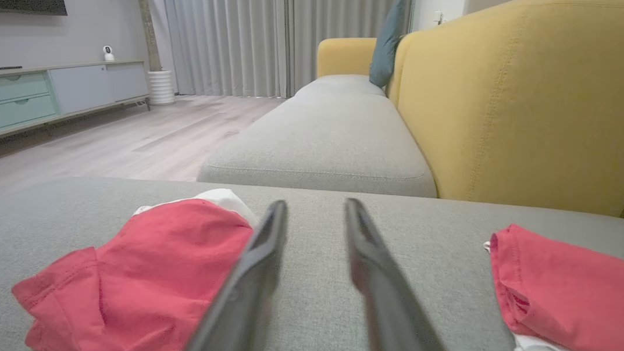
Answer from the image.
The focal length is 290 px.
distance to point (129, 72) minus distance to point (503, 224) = 2.36 meters
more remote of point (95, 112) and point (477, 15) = Point (95, 112)
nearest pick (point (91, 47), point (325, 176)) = Point (325, 176)
